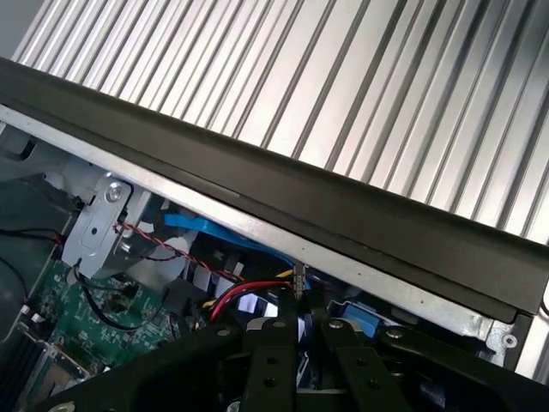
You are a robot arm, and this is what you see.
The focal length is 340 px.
> Pixel column 98, row 85 vs pixel column 233, row 269: is the first one nearer the camera?
No.
> How much distance lies between pixel column 233, row 269 and pixel column 266, row 169, point to point in cm?
It comes to 8.8 centimeters.
> Which is nearer to us in this shot, pixel column 262, row 14 or pixel column 466, row 359?
Pixel column 466, row 359 is nearer the lens.
> Is pixel column 430, row 202 further away from the camera than pixel column 266, row 169?
Yes.
> Tell me the distance between the camera and pixel column 42, row 102. Use cm.
The depth is 24.7 centimeters.
> Find the distance between pixel column 466, row 359 and pixel column 42, row 102. Use cm.
My estimate is 29.8 centimeters.
> I want to know how far pixel column 98, row 85 is from pixel column 430, row 202. Use cm.
About 46.4 centimeters.
